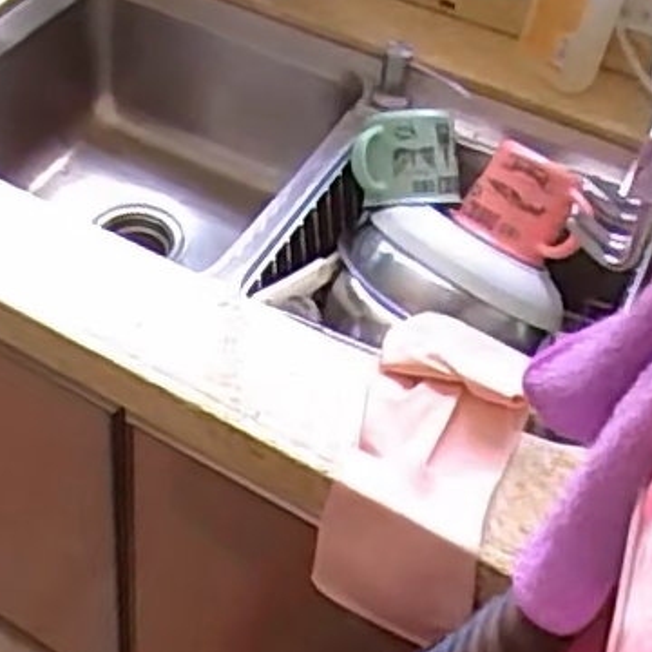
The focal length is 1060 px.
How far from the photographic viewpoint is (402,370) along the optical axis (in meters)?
0.796

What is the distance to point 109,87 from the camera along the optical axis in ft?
4.102

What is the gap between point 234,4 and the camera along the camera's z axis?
112.3 centimetres

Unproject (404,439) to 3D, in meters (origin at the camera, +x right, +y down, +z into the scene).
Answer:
(0.053, 0.078, 0.768)

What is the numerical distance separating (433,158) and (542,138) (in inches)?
6.67

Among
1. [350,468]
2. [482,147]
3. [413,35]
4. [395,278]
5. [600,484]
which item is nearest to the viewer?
[600,484]

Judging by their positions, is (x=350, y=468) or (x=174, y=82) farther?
(x=174, y=82)

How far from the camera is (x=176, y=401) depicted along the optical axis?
2.555ft

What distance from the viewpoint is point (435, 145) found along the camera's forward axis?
3.129 feet

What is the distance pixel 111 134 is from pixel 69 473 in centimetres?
40.7

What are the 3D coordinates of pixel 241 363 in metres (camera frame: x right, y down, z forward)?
(-0.064, 0.028, 0.808)

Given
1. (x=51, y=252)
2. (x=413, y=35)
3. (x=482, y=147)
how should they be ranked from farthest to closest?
1. (x=413, y=35)
2. (x=482, y=147)
3. (x=51, y=252)

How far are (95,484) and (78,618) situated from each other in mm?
189

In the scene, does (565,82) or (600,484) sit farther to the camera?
(565,82)

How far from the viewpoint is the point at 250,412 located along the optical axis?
778mm

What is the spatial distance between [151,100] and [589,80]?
49.4cm

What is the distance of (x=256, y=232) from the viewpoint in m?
0.939

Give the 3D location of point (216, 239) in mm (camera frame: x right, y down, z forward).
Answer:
(-124, -97, 1203)

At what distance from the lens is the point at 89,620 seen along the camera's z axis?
1288 mm

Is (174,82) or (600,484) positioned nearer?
(600,484)

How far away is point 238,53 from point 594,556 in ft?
2.734

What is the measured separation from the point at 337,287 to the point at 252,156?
0.316 metres

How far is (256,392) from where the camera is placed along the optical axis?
2.597 ft
